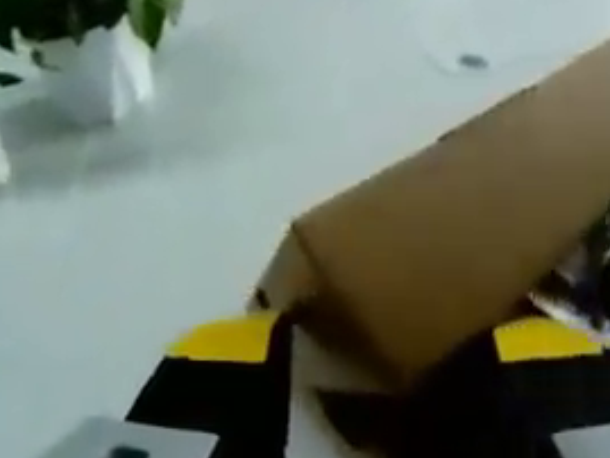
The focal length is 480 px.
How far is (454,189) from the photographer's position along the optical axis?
10.1cm

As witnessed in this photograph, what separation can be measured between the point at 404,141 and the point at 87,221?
1.068 feet

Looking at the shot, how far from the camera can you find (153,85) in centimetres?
61.9

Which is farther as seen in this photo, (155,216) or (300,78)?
(300,78)

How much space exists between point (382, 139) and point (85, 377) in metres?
0.354

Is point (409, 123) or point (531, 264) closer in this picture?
point (531, 264)

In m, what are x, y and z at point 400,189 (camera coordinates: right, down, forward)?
(0.020, -0.008, 0.101)

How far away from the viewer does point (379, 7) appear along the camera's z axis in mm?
744

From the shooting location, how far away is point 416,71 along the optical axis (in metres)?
0.569

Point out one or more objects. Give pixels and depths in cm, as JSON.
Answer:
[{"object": "lid", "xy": [506, 187], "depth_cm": 10.2}]

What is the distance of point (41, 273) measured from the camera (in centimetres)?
39.0

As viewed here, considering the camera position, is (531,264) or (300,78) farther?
(300,78)

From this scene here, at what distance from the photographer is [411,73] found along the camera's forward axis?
566 mm

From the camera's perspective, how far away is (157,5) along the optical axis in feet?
1.351

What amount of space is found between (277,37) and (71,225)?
16.92 inches

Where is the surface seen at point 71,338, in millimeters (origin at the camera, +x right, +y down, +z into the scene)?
(-182, 95, 340)

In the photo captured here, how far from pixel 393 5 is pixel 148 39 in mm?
492

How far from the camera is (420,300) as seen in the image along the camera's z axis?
0.089 m
